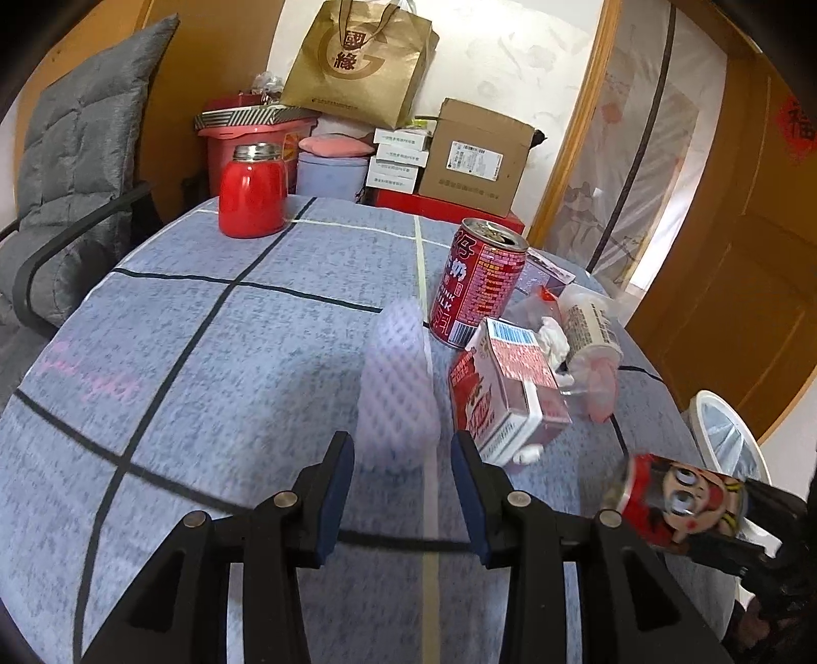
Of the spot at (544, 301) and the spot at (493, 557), the spot at (493, 557) is higher.
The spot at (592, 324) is 1.7 in above the tabletop.
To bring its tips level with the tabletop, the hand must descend 0.9 in.
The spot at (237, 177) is 2.5 in above the tabletop.
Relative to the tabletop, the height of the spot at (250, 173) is 2.7 in.
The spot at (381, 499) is 0.0 in above the tabletop.
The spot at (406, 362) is 1.1 in above the tabletop.
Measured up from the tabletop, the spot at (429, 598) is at 0.0 in.
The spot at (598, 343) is 1.5 in above the tabletop.
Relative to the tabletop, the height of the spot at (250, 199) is 1.6 in.
